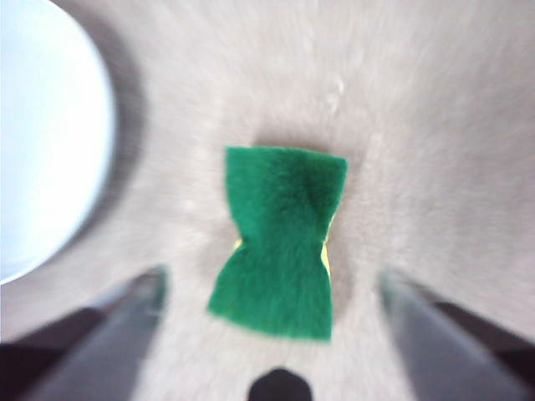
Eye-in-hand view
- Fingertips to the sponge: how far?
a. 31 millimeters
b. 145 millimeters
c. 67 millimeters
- c
